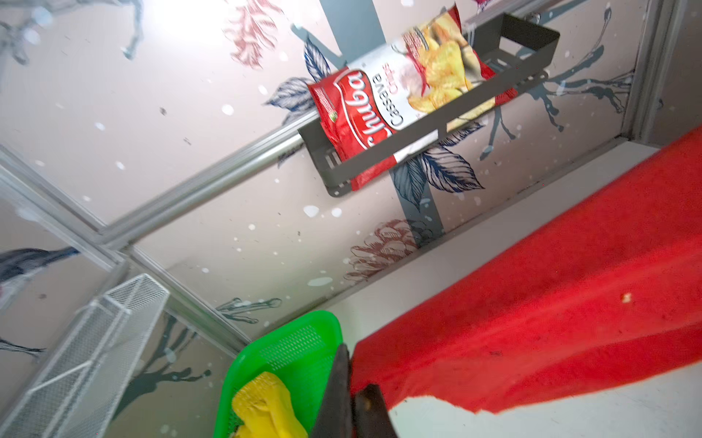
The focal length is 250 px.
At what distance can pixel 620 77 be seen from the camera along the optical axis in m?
0.605

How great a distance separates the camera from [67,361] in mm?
326

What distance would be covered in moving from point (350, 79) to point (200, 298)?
571mm

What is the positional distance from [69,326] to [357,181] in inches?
18.21

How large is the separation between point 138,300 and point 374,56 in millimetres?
532

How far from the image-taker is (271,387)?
1.471 feet

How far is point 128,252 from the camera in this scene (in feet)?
1.572

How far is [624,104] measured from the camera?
2.114ft

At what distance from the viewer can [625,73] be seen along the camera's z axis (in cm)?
60.2

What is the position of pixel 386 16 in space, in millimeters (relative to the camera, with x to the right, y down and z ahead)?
(65, -328, 437)

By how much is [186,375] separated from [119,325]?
0.193m

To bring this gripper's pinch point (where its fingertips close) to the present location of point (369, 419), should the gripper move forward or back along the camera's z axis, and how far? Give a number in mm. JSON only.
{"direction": "back", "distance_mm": 33}

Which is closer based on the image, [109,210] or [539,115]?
[109,210]

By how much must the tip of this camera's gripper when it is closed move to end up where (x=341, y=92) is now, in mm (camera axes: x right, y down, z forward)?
(-13, -227, 289)

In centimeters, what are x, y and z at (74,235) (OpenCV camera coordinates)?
(-47.5, 3.6, 42.4)

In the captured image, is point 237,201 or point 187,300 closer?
point 237,201

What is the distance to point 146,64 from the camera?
37.9cm

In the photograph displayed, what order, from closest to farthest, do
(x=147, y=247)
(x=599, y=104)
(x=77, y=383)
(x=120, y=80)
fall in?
(x=77, y=383)
(x=120, y=80)
(x=147, y=247)
(x=599, y=104)

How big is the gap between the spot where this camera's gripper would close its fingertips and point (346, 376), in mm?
19

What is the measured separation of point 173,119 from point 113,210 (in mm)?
199

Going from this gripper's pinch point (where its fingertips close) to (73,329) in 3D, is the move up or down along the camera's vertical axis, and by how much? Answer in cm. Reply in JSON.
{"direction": "down", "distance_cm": 10.3}

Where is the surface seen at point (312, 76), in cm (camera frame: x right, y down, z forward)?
(-6.9, -23.4, 44.9)

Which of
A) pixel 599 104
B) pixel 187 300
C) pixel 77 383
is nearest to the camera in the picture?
pixel 77 383

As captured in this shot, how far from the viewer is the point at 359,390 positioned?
70mm

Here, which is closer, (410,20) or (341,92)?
(341,92)

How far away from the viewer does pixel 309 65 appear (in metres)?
0.441

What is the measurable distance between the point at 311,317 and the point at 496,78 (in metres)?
0.523
